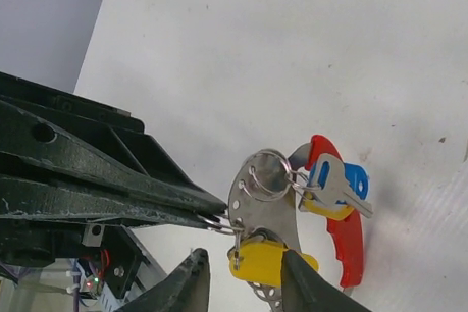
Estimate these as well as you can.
(1) Treated as a south-up map, would the yellow-tagged key at 263,261 lie to the north of the keys at 263,203?
Solution: yes
(2) Measuring in pixels up from the bottom edge of the photo, is the yellow-tagged key at 263,261 at a lesser height than the keys at 263,203?
Solution: yes
